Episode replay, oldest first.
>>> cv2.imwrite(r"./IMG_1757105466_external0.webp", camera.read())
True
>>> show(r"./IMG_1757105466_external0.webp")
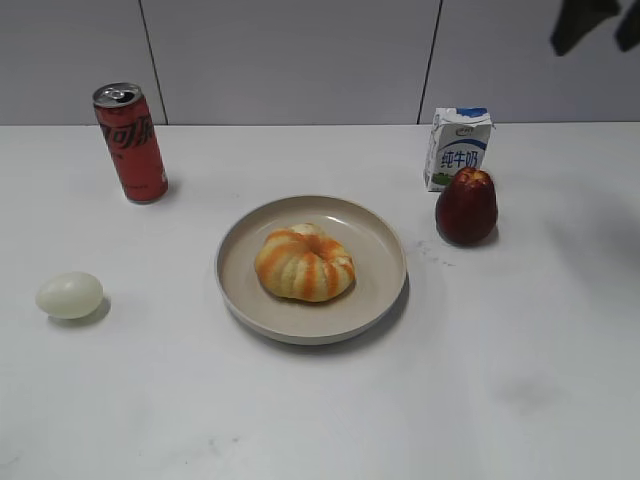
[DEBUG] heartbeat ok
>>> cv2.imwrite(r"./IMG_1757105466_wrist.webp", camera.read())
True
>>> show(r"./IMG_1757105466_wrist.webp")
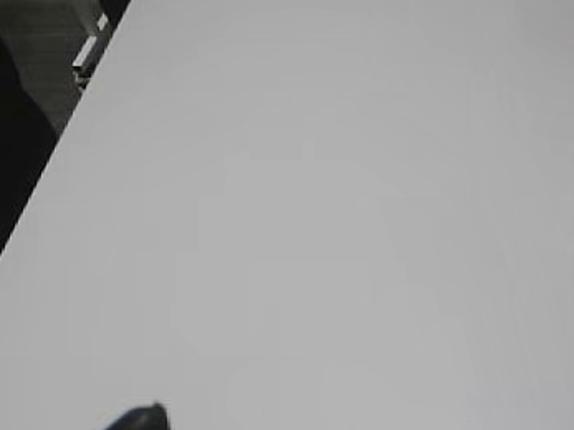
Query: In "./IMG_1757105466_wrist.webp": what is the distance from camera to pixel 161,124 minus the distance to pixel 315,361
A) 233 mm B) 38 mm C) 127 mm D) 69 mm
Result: C) 127 mm
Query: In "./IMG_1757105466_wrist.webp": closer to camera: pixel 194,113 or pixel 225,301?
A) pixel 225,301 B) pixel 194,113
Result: A) pixel 225,301
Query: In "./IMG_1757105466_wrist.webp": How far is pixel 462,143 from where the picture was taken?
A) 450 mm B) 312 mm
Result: A) 450 mm
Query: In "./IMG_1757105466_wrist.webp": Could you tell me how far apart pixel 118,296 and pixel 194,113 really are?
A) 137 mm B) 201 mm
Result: A) 137 mm
